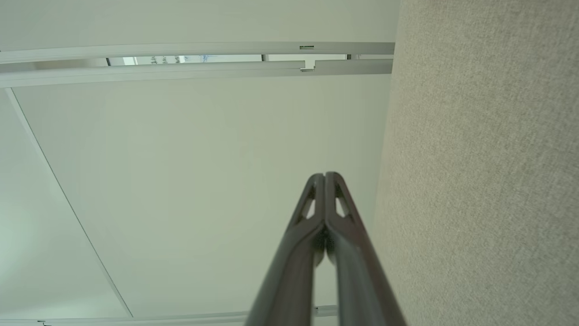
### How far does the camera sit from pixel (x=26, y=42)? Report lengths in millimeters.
693 millimeters.

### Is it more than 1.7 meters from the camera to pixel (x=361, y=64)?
No.

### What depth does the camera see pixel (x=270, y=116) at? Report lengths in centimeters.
77.1 centimeters.

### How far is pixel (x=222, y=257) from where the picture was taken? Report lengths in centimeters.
102.6 centimeters.

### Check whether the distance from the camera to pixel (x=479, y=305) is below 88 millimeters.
No.

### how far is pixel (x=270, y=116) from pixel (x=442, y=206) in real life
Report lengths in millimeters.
580 millimeters.

